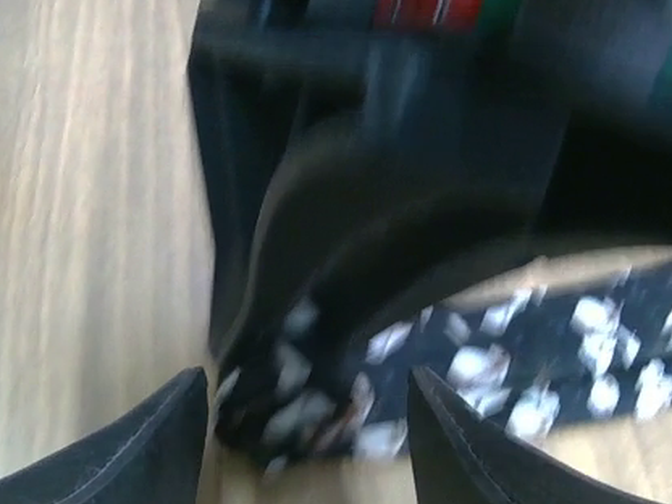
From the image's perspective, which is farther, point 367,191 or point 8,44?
point 8,44

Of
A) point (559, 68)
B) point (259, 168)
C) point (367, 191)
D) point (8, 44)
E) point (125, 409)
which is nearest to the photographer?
point (559, 68)

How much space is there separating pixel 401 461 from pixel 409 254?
89 mm

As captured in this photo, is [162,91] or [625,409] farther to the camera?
[162,91]

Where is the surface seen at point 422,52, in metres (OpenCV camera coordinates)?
(0.008, -0.018, 0.059)

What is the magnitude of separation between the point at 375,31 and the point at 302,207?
3.2 centimetres

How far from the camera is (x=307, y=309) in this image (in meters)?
0.148

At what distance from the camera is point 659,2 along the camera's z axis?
0.212ft

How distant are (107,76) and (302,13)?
0.164 meters

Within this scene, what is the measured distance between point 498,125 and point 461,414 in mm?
61

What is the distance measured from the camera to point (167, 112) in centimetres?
23.9

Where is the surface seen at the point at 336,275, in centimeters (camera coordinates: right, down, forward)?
(0.0, 0.5, 14.0)

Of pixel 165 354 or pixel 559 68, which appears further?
pixel 165 354

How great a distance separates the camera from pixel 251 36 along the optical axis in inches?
4.17

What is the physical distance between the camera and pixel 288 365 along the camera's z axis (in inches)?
5.44

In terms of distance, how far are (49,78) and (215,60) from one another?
5.16 inches

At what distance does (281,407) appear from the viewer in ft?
0.455

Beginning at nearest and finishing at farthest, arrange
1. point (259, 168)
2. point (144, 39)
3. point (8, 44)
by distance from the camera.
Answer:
point (259, 168) → point (8, 44) → point (144, 39)

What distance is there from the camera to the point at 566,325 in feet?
0.736

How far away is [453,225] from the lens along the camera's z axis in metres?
0.111

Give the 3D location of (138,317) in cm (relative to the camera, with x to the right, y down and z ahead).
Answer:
(-5.9, 2.0, 18.8)

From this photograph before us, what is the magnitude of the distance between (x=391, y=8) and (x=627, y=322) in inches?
7.92

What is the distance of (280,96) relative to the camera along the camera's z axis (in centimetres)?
12.8
